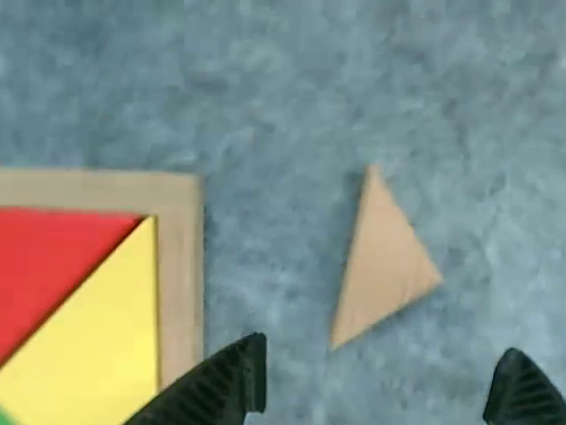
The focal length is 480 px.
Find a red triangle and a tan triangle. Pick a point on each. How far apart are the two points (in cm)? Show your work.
Red triangle: at (14, 262), depth ~ 12.5 cm
Tan triangle: at (390, 270), depth ~ 12.0 cm
Difference in the image plane ~ 9.6 cm
Depth difference = 12.5 - 12.0 = 0.5 cm
Total distance = sqrt(difference in the image plane**2 + depth difference**2) = sqrt(9.6**2 + 0.5**2) = 9.6 cm
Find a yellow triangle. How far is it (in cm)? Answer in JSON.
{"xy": [80, 376], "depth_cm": 12.9}
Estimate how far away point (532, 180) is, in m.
0.122
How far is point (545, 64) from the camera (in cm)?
11.7
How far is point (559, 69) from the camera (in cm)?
11.7
